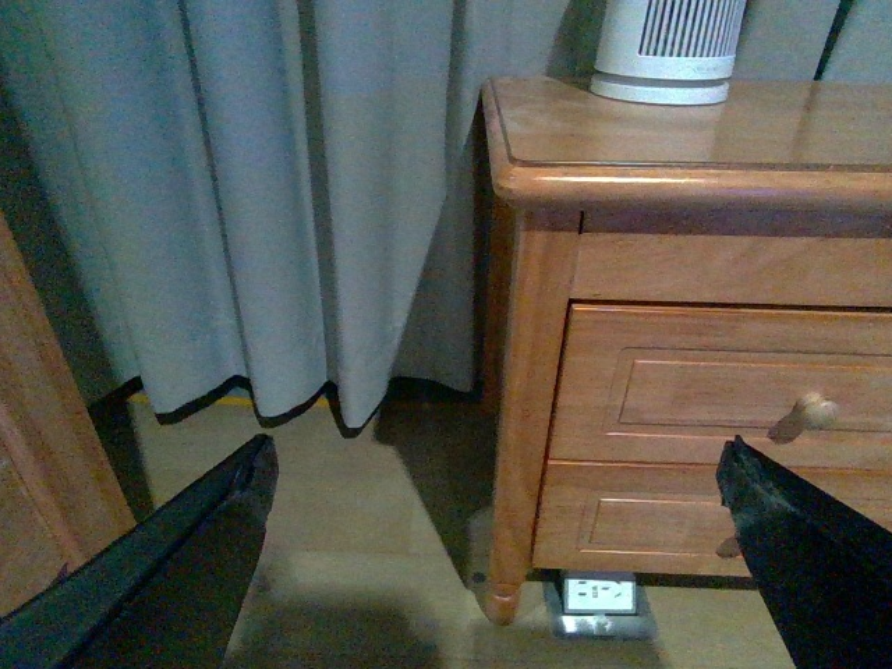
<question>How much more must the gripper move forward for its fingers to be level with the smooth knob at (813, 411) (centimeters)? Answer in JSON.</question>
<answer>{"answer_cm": 23.1}</answer>
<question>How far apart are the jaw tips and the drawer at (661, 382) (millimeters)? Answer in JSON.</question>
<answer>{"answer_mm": 327}</answer>
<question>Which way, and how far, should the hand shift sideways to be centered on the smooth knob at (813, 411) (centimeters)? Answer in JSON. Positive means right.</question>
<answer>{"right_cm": 24.8}</answer>
